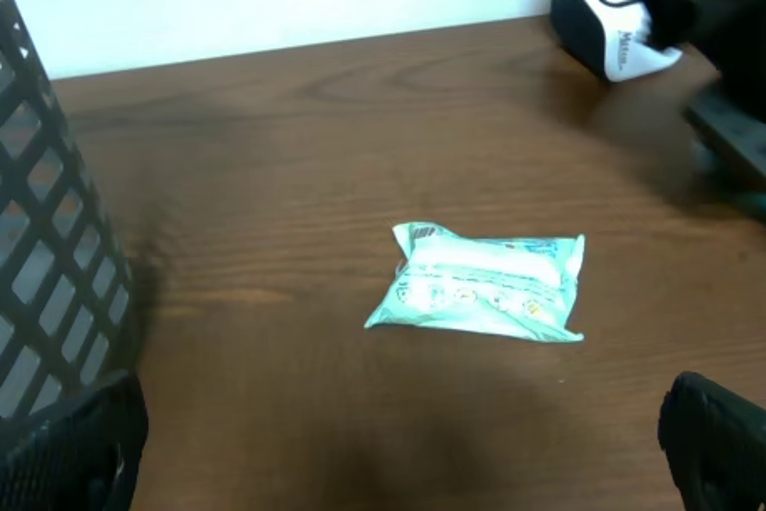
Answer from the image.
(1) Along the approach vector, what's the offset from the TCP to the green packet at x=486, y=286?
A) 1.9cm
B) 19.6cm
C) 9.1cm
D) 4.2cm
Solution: B
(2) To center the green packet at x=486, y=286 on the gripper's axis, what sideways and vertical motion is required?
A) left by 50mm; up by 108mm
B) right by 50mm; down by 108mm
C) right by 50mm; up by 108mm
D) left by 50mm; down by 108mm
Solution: B
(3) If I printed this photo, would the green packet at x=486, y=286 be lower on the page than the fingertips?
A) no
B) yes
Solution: A
